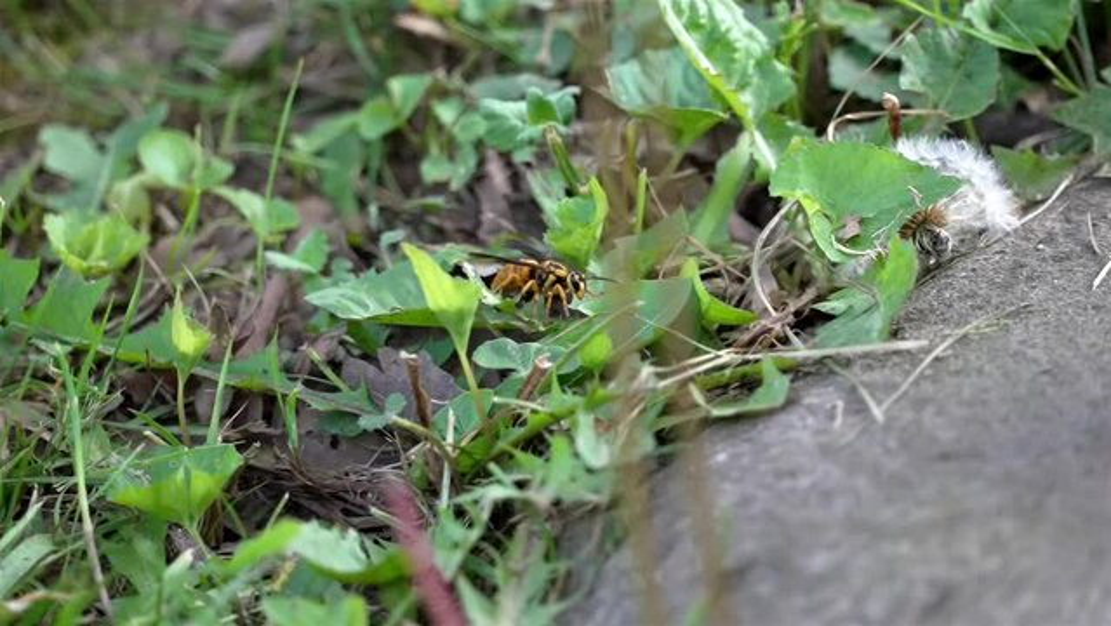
true length of the plant stem at (x=181, y=409) (millimetres)	12
the wasp at (x=538, y=282) long side (millimetres)	18
distance camera to the broad green leaf at (x=856, y=192) (millimetres)	331
